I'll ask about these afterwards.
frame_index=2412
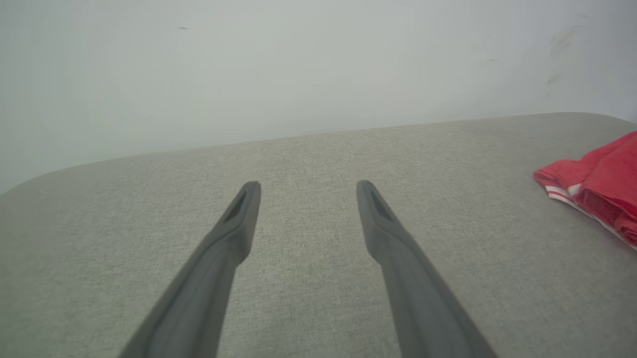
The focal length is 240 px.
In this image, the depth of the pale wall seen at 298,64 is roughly 48.8 cm.
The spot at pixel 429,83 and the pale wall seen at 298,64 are 30.1 cm apart.
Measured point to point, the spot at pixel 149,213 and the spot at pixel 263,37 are 36.8 cm apart.
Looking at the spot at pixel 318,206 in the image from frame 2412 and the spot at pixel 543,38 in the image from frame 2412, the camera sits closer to the spot at pixel 318,206 in the image from frame 2412.
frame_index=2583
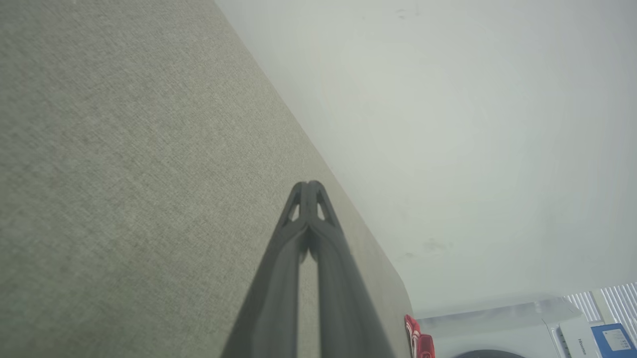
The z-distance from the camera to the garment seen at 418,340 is 51.8 cm.
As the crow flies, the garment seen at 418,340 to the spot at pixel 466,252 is 47.6 cm.
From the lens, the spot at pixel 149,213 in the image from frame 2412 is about 24.3 cm away.
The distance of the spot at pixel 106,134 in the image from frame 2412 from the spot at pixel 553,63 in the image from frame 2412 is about 105.2 cm.
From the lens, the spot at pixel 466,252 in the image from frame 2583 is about 86.6 cm away.
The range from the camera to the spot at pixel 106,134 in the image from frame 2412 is 50.3 cm.
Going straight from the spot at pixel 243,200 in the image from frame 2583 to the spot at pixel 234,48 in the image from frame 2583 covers 22.5 cm.
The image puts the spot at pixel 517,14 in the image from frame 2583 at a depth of 46.7 cm.
